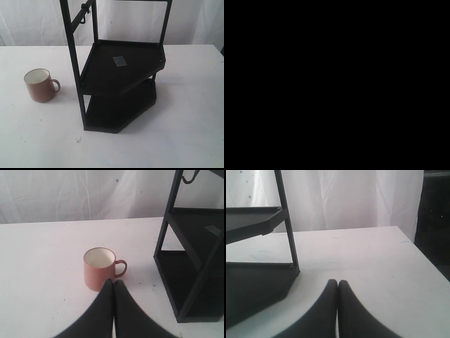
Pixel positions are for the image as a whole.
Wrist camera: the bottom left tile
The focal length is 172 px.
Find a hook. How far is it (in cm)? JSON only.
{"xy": [188, 182], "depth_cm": 35.4}
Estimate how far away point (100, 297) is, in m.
0.091
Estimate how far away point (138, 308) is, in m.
0.082
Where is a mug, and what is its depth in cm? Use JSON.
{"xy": [100, 268], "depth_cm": 40.1}
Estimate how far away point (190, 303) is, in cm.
35.5
